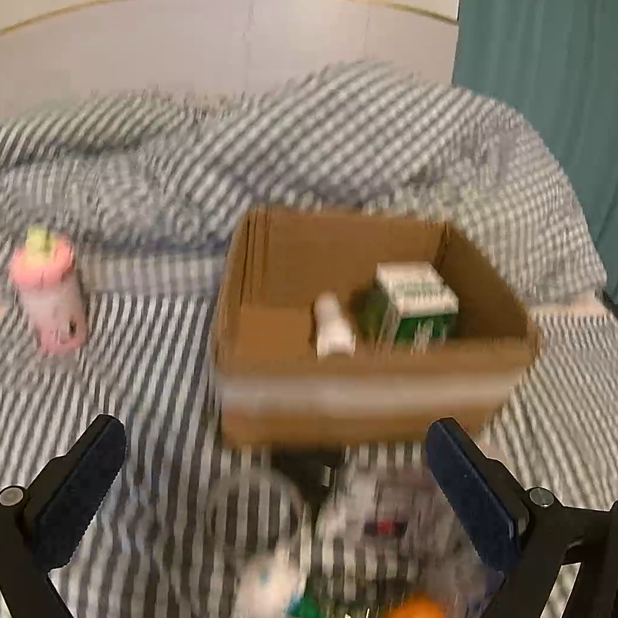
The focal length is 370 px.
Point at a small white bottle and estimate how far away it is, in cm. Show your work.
Position in the image: (332, 325)
Edges: (315, 325), (350, 323)
Span in the image = sqrt((350 - 315)^2 + (325 - 323)^2) = 35 px
True span: about 4.3 cm
Distance = focal length * true span / span in the image = 370 * 4.3 / 35 = 45.5 cm
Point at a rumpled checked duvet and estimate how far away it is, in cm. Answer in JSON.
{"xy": [230, 158], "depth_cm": 40.4}
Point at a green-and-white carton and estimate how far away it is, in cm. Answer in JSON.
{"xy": [414, 307], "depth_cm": 37.4}
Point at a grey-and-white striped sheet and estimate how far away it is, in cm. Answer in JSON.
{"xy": [147, 360], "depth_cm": 42.1}
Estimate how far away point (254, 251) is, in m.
0.427
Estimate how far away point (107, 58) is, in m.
0.959
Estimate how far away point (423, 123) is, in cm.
41.6
